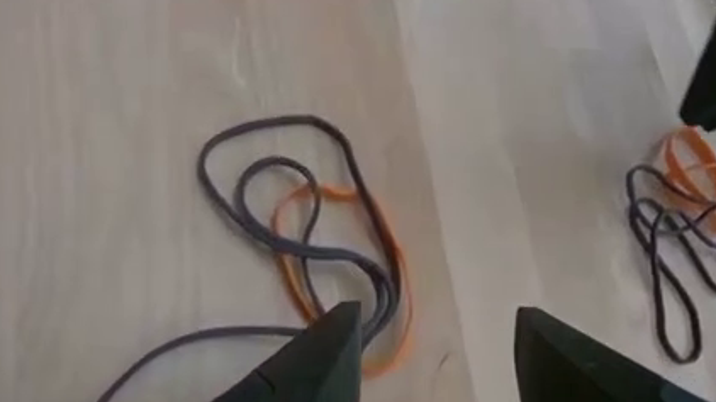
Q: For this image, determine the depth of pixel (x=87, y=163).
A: Depth: 17.2 cm.
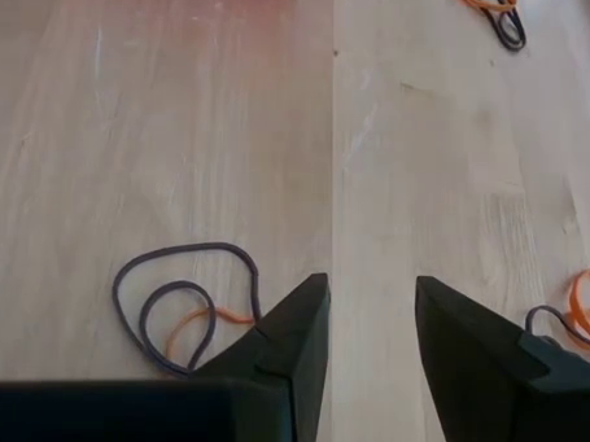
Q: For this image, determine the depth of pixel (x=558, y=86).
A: Depth: 33.0 cm.
